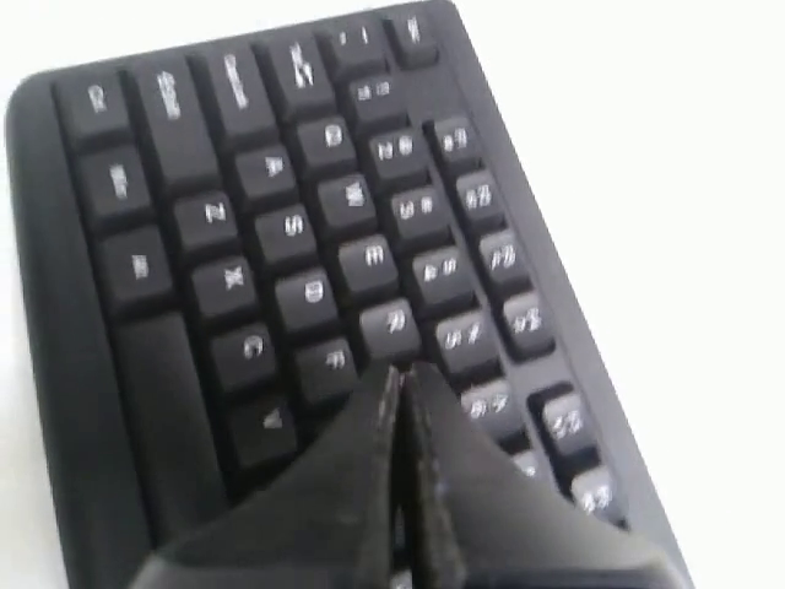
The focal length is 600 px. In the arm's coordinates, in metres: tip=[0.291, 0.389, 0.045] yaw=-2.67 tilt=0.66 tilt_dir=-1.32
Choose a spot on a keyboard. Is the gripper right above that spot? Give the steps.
Keyboard: at (260, 215)
Going straight down, the gripper lands at: (371, 439)
Offset right in the image ≈ -0.032 m
Offset up in the image ≈ 0.059 m
Image right, in the arm's axes = (cos(yaw), sin(yaw)) = (cos(-2.67), sin(-2.67)) = (-0.891, -0.454)
Image up, in the arm's axes = (-sin(yaw), cos(yaw)) = (0.454, -0.891)
Move = offset right × image right + offset up × image up = -0.032 × (-0.891, -0.454) + 0.059 × (0.454, -0.891) = (0.055, -0.038) m
Goal = tip + move = (0.291, 0.389) + (0.055, -0.038) = (0.346, 0.351) m
Distance to move = √(0.055² + (-0.038)²) = 0.067 m
Lined up (within 0.02 m)? 0.067 ≥ 0.02, so no
